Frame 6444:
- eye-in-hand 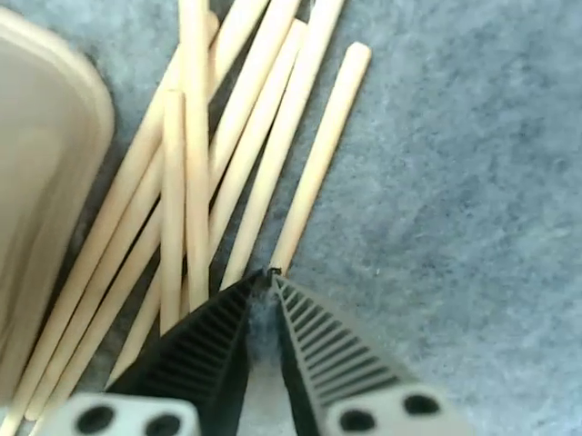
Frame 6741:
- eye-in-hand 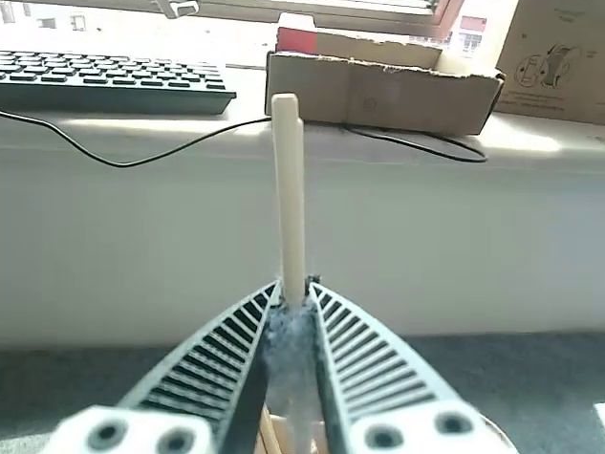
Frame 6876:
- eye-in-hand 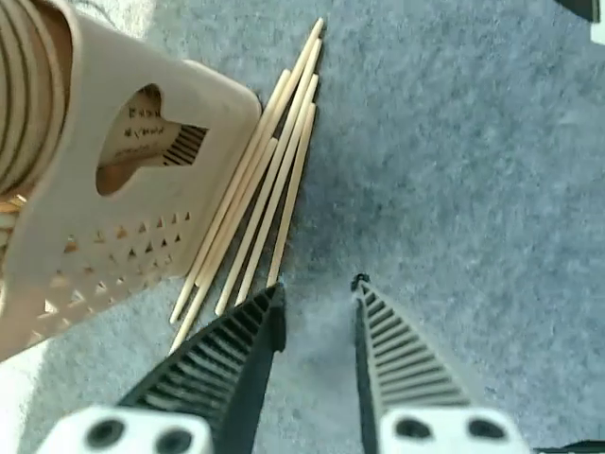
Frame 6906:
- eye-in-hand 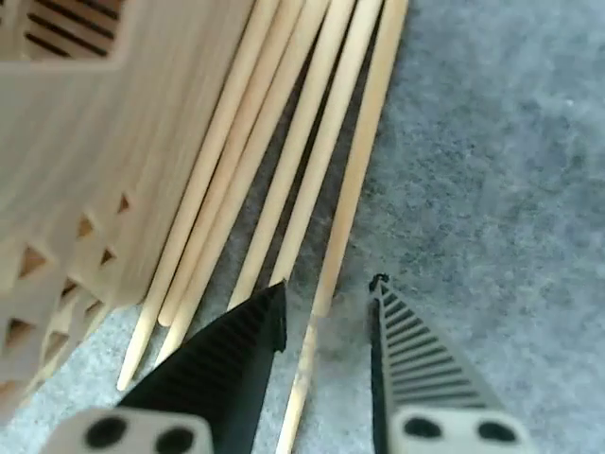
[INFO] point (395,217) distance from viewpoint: 5.2 in
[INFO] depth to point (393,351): 3.8 in
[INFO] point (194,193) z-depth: 5.4 in
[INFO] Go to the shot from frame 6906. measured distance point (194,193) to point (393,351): 3.1 in
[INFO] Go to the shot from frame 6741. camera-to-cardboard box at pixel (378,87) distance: 13.6 in
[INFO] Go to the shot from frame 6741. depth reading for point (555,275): 20.2 in
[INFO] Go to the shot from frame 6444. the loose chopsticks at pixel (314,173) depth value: 4.5 in
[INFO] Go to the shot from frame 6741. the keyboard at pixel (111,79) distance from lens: 13.6 in
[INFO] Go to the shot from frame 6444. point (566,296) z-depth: 5.5 in
